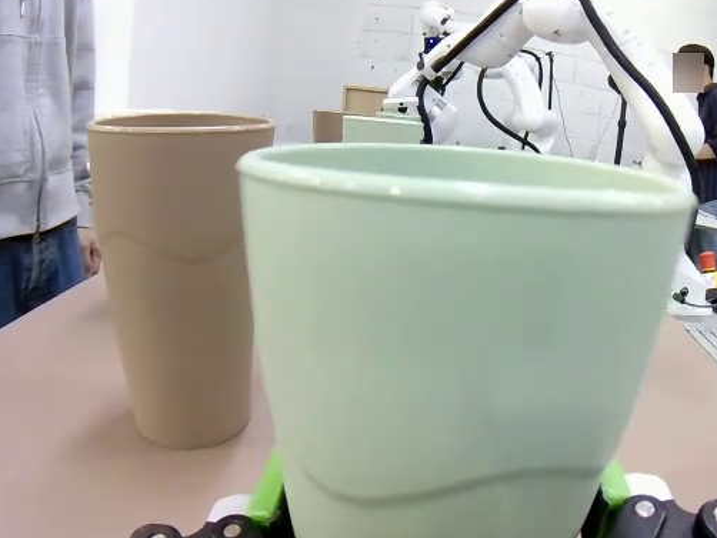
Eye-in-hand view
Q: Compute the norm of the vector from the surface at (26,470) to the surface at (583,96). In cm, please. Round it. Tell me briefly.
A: Looks like 374cm.
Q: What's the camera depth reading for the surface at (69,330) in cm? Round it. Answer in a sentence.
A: The depth is 37cm.
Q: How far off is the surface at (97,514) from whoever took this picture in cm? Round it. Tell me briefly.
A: Maybe 19cm.
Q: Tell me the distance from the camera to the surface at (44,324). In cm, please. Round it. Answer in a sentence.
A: The surface at (44,324) sits about 37cm away.
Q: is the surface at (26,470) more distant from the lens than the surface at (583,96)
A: no
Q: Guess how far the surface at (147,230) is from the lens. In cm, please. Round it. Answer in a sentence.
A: I'd say 21cm.
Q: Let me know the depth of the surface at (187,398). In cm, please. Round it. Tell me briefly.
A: 24cm, roughly.
